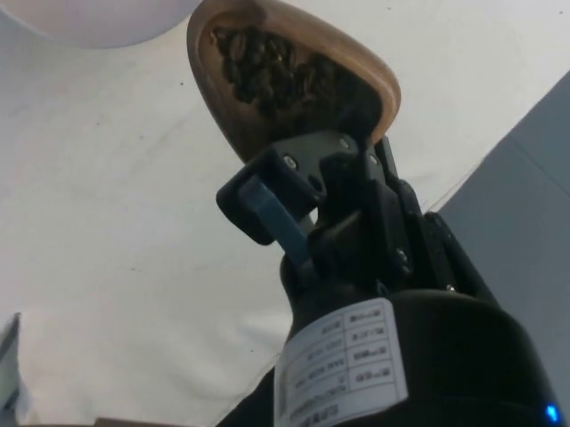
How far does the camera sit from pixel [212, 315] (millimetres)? 643 mm
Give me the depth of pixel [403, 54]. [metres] 0.459 m
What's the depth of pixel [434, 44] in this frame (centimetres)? 46.7 cm
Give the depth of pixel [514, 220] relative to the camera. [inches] 48.4 in
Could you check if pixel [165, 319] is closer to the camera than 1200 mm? yes
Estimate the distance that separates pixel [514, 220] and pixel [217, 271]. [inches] 34.5 in
